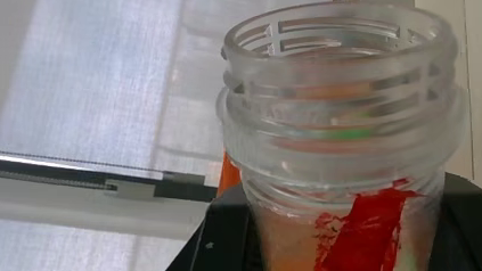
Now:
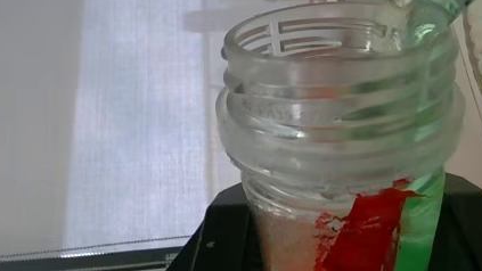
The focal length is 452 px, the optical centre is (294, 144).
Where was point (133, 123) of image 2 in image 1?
[100, 37]
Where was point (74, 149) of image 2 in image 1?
[29, 47]
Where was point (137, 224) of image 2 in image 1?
[80, 142]
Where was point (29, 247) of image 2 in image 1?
out of view
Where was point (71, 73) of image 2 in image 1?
out of view
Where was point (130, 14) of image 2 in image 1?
out of view
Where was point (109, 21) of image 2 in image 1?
out of view
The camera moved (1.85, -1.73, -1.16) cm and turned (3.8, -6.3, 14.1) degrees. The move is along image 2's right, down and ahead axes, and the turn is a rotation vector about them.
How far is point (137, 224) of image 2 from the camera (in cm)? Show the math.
Same point in image 1: (80, 142)
Lens distortion: small
With the camera's turn undone = (80, 142) rotated by (-3.8, 6.3, -14.1) degrees = (146, 216)
Parallax in x = 146 - 137 = 9 px, too small to triangulate
Depth by eye ≈ 79.2 cm
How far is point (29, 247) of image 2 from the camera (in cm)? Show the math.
Same point in image 1: out of view, so can't triangulate
Depth by eye ≈ 76.7 cm
